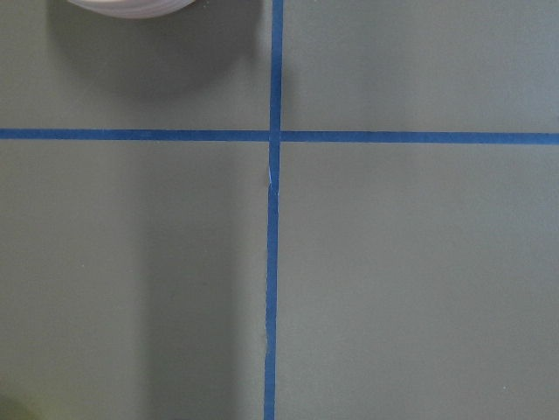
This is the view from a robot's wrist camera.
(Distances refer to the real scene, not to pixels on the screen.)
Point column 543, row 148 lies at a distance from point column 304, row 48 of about 24 centimeters.
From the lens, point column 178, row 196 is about 38 centimeters away.
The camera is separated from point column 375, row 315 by 37 centimeters.
